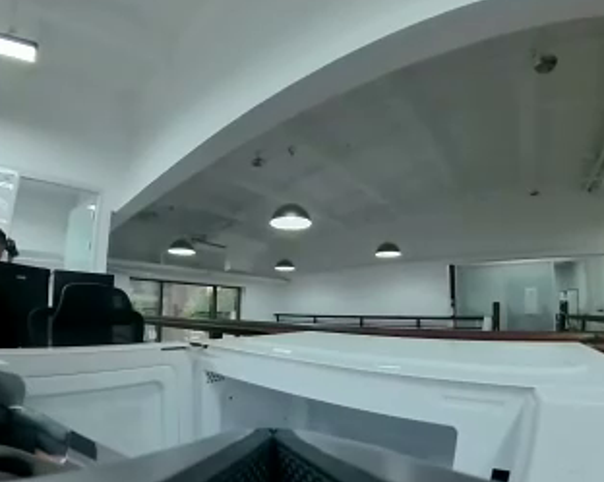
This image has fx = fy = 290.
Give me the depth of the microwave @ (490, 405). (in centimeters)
approximately 15.0 centimeters
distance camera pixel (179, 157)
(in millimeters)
approximately 2101 millimeters
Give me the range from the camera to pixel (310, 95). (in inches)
approximately 58.6 inches
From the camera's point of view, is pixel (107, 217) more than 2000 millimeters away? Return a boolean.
true
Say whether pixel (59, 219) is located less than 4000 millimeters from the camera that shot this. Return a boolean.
true
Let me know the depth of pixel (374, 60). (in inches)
approximately 49.3 inches
